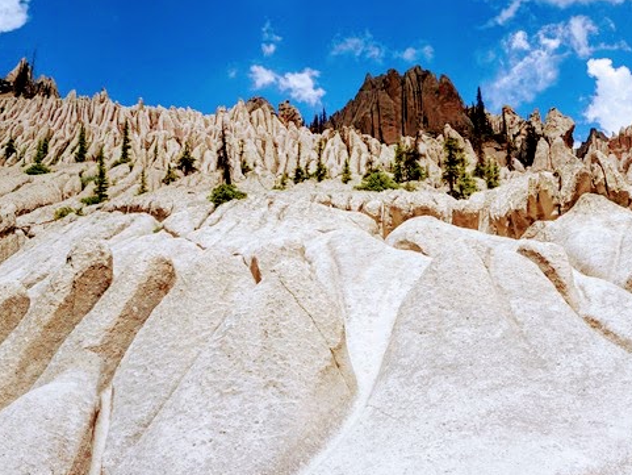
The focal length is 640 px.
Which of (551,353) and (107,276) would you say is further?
(107,276)

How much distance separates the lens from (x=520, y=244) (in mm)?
19930

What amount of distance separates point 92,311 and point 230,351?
18.7 ft

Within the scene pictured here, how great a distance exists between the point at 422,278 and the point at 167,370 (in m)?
7.11

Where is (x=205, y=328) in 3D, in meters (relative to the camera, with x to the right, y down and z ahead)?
(-2.85, 2.32, 16.22)

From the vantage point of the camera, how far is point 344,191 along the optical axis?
4827 cm

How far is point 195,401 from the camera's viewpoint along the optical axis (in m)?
13.0

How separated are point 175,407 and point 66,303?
653cm

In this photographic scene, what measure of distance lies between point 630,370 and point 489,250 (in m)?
5.68

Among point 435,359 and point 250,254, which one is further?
point 250,254

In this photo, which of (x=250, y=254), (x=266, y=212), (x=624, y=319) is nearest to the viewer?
(x=624, y=319)

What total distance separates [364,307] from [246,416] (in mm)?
6508

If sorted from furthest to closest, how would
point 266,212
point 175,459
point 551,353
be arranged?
point 266,212
point 551,353
point 175,459

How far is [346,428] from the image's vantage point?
1359cm

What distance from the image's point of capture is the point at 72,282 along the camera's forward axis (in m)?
18.1

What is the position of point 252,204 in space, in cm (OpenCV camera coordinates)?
(-369, -188, 3660)

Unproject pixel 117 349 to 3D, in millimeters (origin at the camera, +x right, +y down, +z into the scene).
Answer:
(-5343, 3005, 16701)

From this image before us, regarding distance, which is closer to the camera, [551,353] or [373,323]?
[551,353]

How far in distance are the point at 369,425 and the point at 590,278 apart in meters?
10.8

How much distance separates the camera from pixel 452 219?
35392 mm

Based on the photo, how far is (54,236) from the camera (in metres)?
35.9

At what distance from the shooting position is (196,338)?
15913mm

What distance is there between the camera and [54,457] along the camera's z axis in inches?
484
